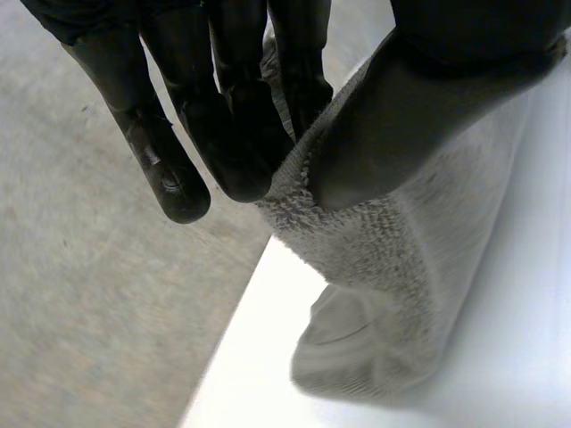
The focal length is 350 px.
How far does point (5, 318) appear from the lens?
1.652ft

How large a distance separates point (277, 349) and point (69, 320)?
33.0 cm

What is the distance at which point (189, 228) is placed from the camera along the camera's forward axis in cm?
67.5

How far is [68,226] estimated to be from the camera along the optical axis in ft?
1.86

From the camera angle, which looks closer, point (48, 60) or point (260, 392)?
point (260, 392)

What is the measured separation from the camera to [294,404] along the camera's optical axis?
0.42m

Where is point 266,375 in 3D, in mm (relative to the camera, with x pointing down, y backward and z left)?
(227, -497, 29)

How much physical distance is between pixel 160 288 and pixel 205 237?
0.417ft

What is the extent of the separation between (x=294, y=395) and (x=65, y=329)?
37.2 centimetres

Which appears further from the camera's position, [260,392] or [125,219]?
[125,219]

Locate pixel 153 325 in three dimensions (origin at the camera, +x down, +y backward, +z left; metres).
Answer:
(0.190, -0.608, 0.231)

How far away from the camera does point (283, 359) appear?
489mm

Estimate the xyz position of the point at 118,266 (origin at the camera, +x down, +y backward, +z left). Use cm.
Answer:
(8.4, -59.6, 28.7)

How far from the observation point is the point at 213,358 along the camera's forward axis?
644 mm

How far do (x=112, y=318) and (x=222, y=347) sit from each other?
0.643ft

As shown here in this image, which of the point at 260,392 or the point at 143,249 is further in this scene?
the point at 143,249

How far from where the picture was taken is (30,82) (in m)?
0.57

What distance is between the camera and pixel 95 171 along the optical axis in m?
0.60

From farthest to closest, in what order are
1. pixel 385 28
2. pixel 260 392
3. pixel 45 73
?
pixel 385 28 > pixel 45 73 > pixel 260 392

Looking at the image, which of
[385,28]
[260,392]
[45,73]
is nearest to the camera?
[260,392]

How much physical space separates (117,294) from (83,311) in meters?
0.06

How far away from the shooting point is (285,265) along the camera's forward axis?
638mm

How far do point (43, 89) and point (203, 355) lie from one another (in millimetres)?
539
